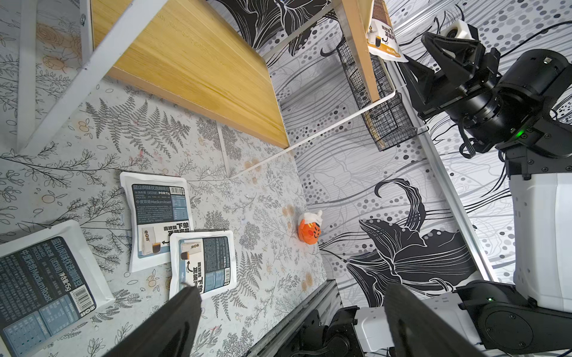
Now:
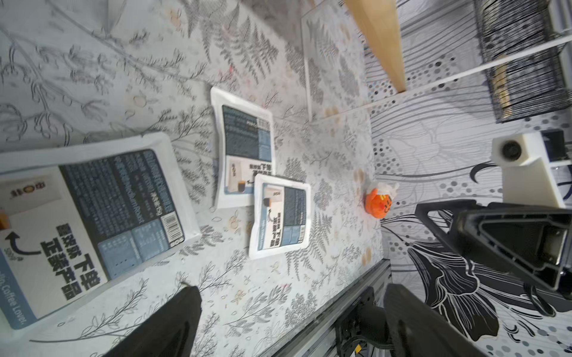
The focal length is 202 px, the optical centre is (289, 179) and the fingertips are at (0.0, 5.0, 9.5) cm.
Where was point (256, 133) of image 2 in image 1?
[169, 199]
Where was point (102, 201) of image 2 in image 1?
[9, 291]
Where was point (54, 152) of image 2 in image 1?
out of view
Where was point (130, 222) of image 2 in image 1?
[37, 303]
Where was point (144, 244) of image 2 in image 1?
[52, 320]
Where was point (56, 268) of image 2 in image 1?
out of view
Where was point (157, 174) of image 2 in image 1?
[66, 256]
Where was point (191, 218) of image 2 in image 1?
[103, 287]
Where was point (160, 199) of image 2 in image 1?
[68, 277]
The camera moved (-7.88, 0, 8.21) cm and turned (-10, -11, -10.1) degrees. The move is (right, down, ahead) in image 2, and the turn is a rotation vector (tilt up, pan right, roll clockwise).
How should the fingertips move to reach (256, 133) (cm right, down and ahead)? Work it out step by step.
Same point in image 1: (169, 199)
Lens distortion: small
With the camera's turn undone = (169, 199) rotated by (10, 11, 10.1) degrees = (217, 147)
Shift in x = 217 − 256 = -39 px
Pixels from centre = 217 − 289 = -72 px
Depth = (focal length × move right − pixels from centre × move ahead) ÷ shift = (202 × (-7.88) − (-72) × 8.21) ÷ (-39) = (-1591.76 − (-591.12)) ÷ (-39) = -1000.64 ÷ (-39) = 25.7 cm
Right of the camera ≈ -4.2 cm
Down from the camera ≈ -5.5 cm
From the fingertips = (right, down, depth) − fingertips = (-4.2, -5.5, 25.7) − (0.0, 5.0, 9.5) = (-4.2, -10.5, 16.2) cm
Between the fingers? no
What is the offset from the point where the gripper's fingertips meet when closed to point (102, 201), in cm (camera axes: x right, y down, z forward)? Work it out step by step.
Same point in image 1: (9, 291)
Lens distortion: small
With the camera's turn undone = (9, 291) rotated by (10, 11, 10.1) degrees = (101, 197)
Shift in y = 197 − 201 = -4 px, too small to triangulate
Depth ≈ 13.8 cm
Right of the camera = (x − centre x) × depth ÷ focal length = (102 − 289) × 13.8 ÷ 202 = -12.8 cm
Down from the camera = (y − centre y) × depth ÷ focal length = (201 − 179) × 13.8 ÷ 202 = 1.5 cm
From the fingertips = (right, down, depth) − fingertips = (-12.8, 1.5, 13.8) − (0.0, 5.0, 9.5) = (-12.8, -3.5, 4.3) cm
Between the fingers? no
